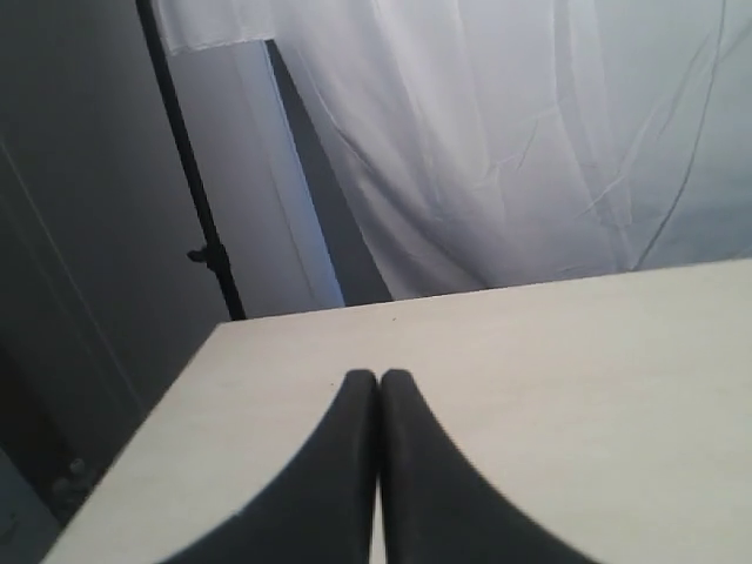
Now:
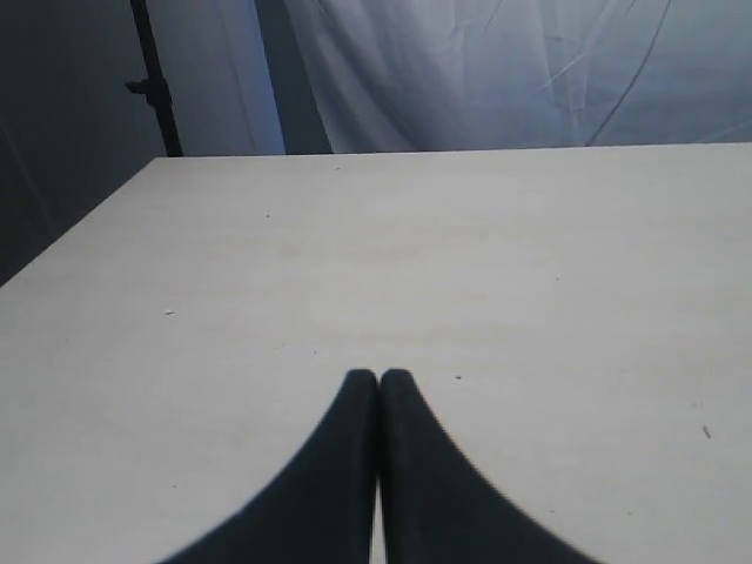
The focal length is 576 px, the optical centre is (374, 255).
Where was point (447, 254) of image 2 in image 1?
[516, 418]
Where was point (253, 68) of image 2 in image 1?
[302, 214]
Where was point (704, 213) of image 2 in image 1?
out of view
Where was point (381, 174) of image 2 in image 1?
[436, 322]
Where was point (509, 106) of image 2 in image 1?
[554, 229]
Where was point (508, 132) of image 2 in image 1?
[557, 253]
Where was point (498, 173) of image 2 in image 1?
[555, 312]
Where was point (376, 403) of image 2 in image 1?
on the gripper
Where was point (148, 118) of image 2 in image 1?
[209, 268]
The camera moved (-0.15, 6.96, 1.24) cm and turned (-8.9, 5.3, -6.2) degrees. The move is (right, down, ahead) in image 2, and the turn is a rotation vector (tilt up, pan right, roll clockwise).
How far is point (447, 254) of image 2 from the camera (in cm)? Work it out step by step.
In image 1: (516, 418)
Lens distortion: small
With the camera's turn undone = (516, 418) rotated by (8.9, -5.3, 6.2) degrees = (444, 334)
Disparity in y = 334 − 254 = 80 px
Pixels from centre = 334 − 255 = 79 px
Depth = (focal length × move down − pixels from centre × move ahead) / disparity = (576 × 6.96 − 79 × 1.24) / 80 = (4008.96 − 97.96) / 80 = 3911 / 80 = 48.9 cm
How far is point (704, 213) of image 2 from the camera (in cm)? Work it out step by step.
In image 1: out of view, so can't triangulate
Estimated depth ≈ 52.0 cm
